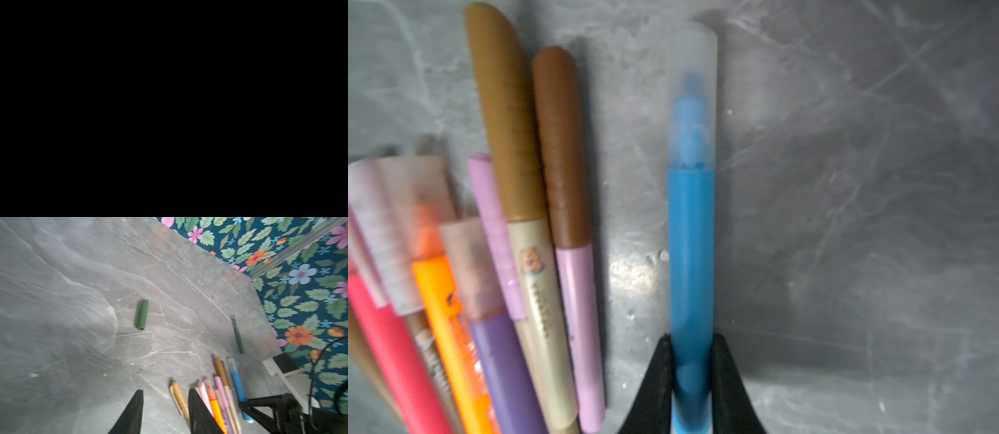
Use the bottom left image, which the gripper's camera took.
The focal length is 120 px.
The in-plane displacement between the gripper axis and the tan pen at x=180, y=399 amounts to 1 in to the right and 4 in down.
The axial distance from the jaws to the tan pen at x=180, y=399 is 3 in.
